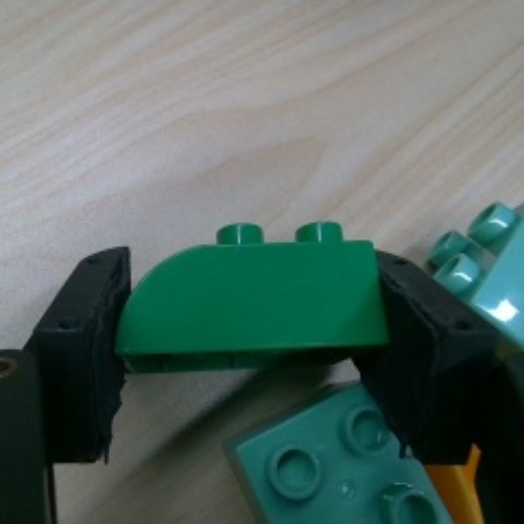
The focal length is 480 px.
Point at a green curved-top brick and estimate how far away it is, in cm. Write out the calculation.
Position in the image: (249, 302)
Endpoints: (127, 302), (378, 289)
Size in the image = √((378 - 127)² + (302 - 289)²) = 251 px
Actual size ≈ 4.2 cm
Distance from the camera = focal length · actual size / size in the image = 480 · 4.2 / 251 = 8.0 cm
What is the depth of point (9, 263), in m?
0.11
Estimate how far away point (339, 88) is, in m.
0.14
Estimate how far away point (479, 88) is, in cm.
14.4
